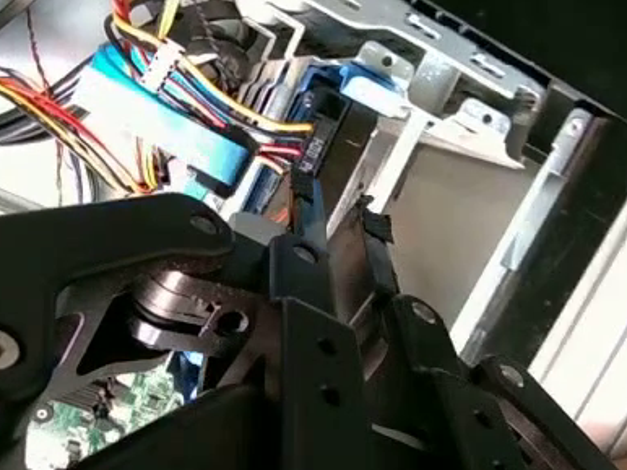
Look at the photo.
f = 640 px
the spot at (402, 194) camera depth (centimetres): 34.1
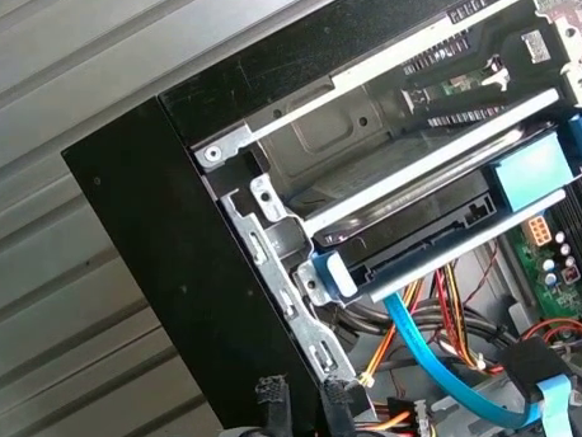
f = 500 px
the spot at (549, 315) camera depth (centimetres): 35.5
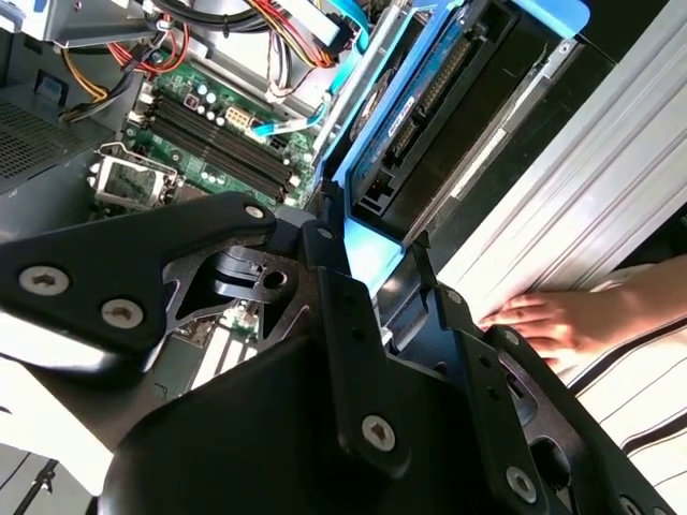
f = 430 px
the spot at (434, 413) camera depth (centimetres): 8.1
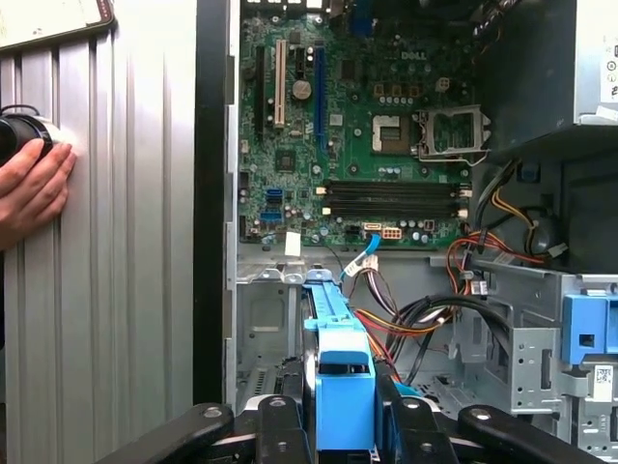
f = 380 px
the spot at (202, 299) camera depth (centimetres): 24.2
